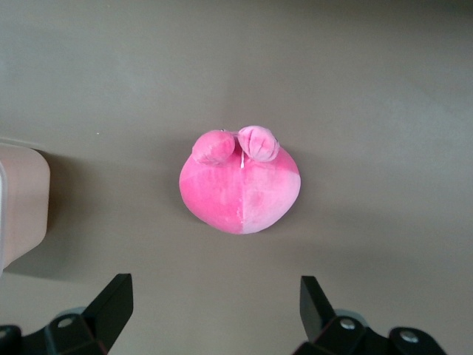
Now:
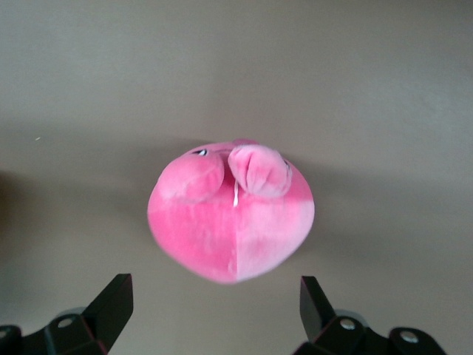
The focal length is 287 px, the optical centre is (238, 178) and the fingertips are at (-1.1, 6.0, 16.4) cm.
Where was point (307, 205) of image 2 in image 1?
[293, 176]
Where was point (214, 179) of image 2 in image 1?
[229, 145]
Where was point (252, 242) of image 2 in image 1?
[253, 195]
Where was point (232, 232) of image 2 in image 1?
[239, 186]
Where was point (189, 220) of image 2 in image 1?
[210, 180]
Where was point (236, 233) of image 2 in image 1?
[242, 186]
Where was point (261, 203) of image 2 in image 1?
[260, 167]
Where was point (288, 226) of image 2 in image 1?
[279, 187]
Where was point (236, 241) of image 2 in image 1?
[242, 192]
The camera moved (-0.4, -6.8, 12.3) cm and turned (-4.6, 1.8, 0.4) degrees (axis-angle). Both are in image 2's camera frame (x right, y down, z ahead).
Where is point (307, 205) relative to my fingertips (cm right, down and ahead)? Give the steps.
Same point in image 1: (293, 176)
Lens distortion: small
Without the rotation = (293, 176) rotated by (4.6, -1.8, -0.4) degrees = (284, 153)
Disparity in y = 153 − 205 = -52 px
Pixels from centre = 153 − 178 = -25 px
Depth = (focal length × move down − pixels from centre × move ahead) ÷ disparity = (287 × (-6.8) − (-25) × 12.3) ÷ (-52) = (-1951.6 − (-307.5)) ÷ (-52) = -1644.1 ÷ (-52) = 31.6 cm
Right of the camera = (x − centre x) × depth ÷ focal length = (307 − 238) × 31.6 ÷ 287 = 7.6 cm
Down from the camera = (y − centre y) × depth ÷ focal length = (205 − 178) × 31.6 ÷ 287 = 3.0 cm
From the fingertips = (right, down, depth) − fingertips = (7.6, 3.0, 31.6) − (-1.1, 6.0, 16.4) = (8.7, -3.0, 15.2) cm
If I closed now, would that point be between the fingertips? no
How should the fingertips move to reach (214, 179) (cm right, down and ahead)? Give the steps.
Same point in image 1: (229, 145)
Lens distortion: small
Without the rotation = (229, 145) rotated by (4.6, -1.8, -0.4) degrees = (219, 121)
Disparity in y = 121 − 179 = -58 px
Pixels from centre = 121 − 178 = -57 px
Depth = (focal length × move down − pixels from centre × move ahead) ÷ disparity = (287 × (-6.8) − (-57) × 12.3) ÷ (-58) = (-1951.6 − (-701.1)) ÷ (-58) = -1250.5 ÷ (-58) = 21.6 cm
Right of the camera = (x − centre x) × depth ÷ focal length = (214 − 238) × 21.6 ÷ 287 = -1.8 cm
Down from the camera = (y − centre y) × depth ÷ focal length = (179 − 178) × 21.6 ÷ 287 = 0.1 cm
From the fingertips = (right, down, depth) − fingertips = (-1.8, 0.1, 21.6) − (-1.1, 6.0, 16.4) = (-0.7, -5.9, 5.2) cm
If I closed now, would that point be between the fingertips? no
